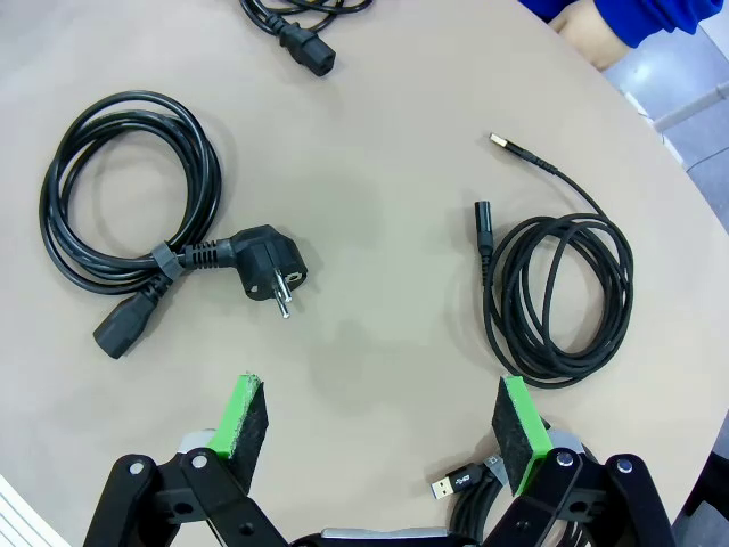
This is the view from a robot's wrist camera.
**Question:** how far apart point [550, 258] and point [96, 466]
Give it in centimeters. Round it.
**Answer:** ~35 cm

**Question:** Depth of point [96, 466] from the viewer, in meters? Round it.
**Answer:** ~0.21 m

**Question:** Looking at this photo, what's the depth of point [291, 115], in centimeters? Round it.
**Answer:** ~26 cm

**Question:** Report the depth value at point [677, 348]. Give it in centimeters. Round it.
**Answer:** ~30 cm

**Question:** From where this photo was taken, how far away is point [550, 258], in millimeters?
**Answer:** ~284 mm

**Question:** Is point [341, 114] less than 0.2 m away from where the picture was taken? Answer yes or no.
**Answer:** no

